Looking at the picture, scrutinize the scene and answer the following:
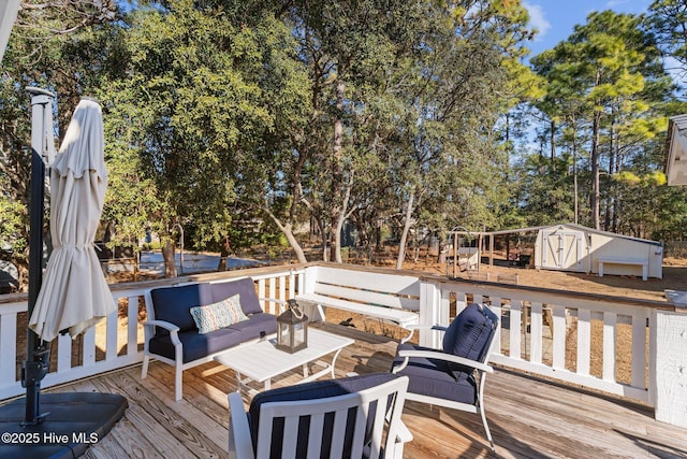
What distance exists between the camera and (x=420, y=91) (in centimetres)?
1023

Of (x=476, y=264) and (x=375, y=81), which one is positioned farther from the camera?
(x=476, y=264)

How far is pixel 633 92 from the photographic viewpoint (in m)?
15.8

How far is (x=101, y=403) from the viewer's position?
253 cm

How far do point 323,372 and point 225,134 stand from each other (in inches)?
167

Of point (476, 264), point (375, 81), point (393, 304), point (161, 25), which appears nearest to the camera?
point (393, 304)

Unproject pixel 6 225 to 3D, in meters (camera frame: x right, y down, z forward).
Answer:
(-5.26, -0.07, 5.34)

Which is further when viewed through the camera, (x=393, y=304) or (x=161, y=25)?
(x=161, y=25)

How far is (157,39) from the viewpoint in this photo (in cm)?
510

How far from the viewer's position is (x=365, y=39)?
7164mm

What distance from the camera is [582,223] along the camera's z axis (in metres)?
19.7

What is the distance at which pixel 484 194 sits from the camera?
40.7 feet

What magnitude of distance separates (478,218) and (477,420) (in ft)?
35.6

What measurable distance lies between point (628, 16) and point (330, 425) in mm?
22325

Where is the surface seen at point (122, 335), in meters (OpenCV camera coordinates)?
(-4.71, 2.27, 7.29)

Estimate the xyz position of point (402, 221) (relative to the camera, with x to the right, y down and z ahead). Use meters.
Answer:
(2.28, -0.29, 13.33)

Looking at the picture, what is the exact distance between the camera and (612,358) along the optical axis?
2846 millimetres

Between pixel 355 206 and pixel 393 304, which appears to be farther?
pixel 355 206

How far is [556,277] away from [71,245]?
15.9 m

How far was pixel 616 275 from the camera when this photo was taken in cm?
1430

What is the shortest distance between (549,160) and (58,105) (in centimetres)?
2319

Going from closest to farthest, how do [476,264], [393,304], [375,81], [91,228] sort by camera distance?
[91,228], [393,304], [375,81], [476,264]

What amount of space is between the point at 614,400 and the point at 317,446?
3004 millimetres
